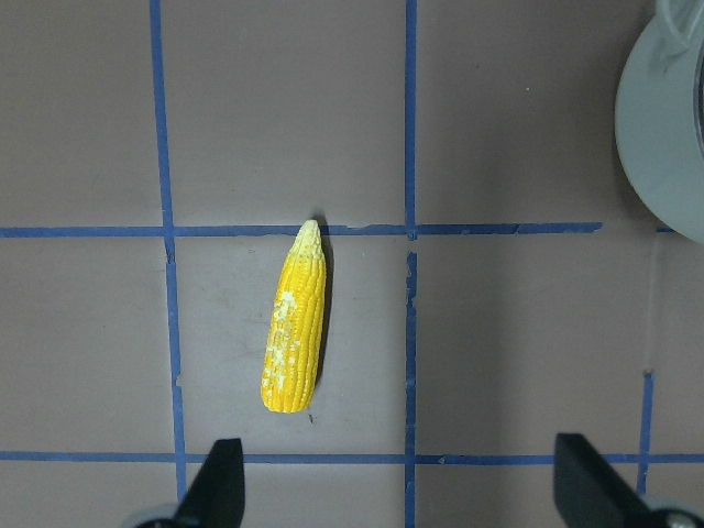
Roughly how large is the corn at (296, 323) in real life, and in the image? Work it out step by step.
Real size ≈ 18.3 cm
Edge pixels: (283, 411), (312, 220)
Apparent size = √((312 - 283)² + (411 - 220)²) = 193 px
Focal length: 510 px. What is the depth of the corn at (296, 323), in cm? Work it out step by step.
Depth = focal length × real size / apparent size = 510 × 18.3 / 193 = 48.4 cm
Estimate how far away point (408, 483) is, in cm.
53.3
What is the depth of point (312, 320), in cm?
47.4
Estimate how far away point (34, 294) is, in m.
0.515
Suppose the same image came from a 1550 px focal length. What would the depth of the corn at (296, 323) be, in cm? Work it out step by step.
Depth = focal length × real size / apparent size = 1550 × 18.3 / 193 = 147.0 cm
